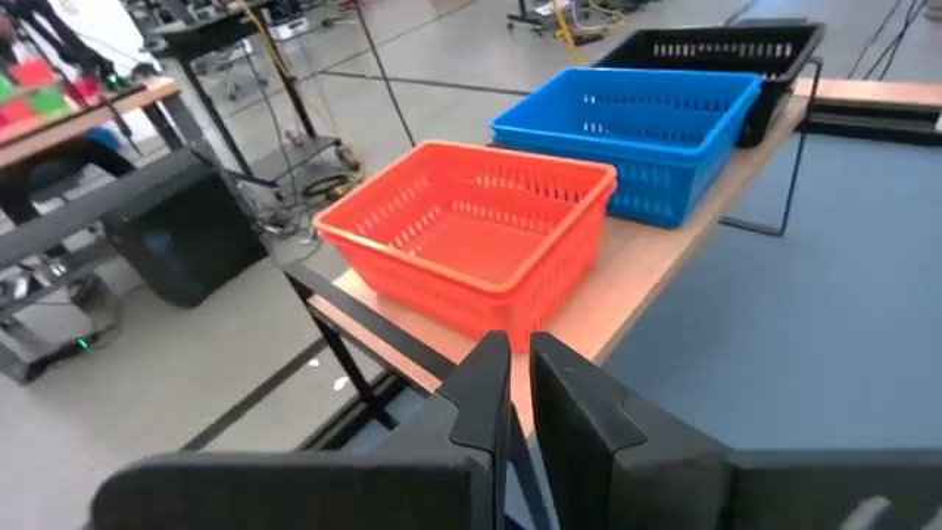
If you swept your gaze across the photo from one side edge to the other, which edge, right or left, should you start from to reach the black basket near (767, 50) as early as possible? right
With 12 o'clock as straight ahead, which is closer to the direction of the blue basket near (649, 122) for a viewer at the camera looking where it looks: 9 o'clock or 3 o'clock? 3 o'clock
Pushing the blue basket near (649, 122) leftward: does that bring it nearer the image centre? yes
